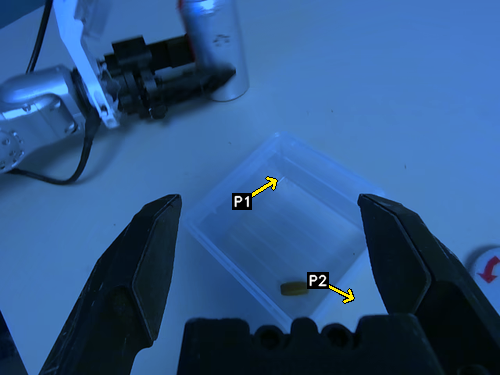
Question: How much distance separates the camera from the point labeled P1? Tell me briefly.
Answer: 286 mm.

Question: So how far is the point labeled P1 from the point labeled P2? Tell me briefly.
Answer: Best guess: 119 mm.

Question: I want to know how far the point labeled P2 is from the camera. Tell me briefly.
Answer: Close to 218 mm.

